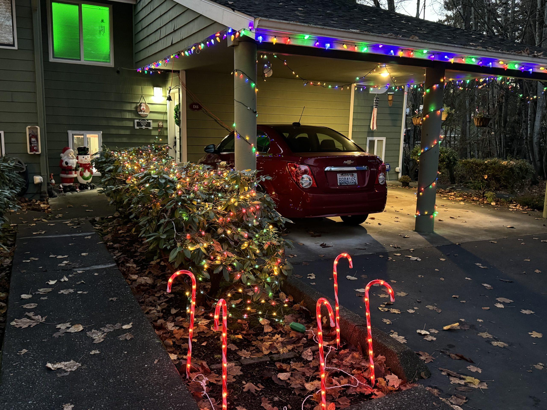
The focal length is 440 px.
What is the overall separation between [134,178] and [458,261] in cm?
411

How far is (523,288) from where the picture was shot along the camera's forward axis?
4.83 metres

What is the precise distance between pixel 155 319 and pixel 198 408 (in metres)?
1.60

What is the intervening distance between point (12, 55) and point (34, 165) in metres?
2.21

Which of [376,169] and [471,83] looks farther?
[471,83]

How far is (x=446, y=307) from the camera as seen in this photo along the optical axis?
4273mm

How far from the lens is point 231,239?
3.91m

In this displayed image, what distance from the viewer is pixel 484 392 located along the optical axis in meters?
2.88

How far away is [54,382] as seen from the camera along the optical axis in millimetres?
2568

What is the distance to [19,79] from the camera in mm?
8945

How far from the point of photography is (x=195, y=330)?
11.8 feet

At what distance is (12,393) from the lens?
96.7 inches

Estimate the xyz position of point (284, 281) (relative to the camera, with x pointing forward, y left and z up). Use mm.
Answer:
(4410, -105, -766)

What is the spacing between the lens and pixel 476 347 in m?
3.48

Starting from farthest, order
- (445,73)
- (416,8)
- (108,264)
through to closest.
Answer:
(416,8) → (445,73) → (108,264)

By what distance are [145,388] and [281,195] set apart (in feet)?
14.2

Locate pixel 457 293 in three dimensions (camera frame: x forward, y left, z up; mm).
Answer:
(4648, -1927, -924)

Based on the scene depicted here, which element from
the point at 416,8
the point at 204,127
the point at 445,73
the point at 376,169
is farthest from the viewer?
the point at 416,8

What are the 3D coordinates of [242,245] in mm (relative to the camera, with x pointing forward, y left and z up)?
(3729, 258, -340)

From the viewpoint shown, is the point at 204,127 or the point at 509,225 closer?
the point at 509,225

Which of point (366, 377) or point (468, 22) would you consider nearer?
point (366, 377)

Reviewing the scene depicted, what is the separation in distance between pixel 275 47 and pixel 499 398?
15.6 ft

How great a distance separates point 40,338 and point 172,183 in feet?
5.30
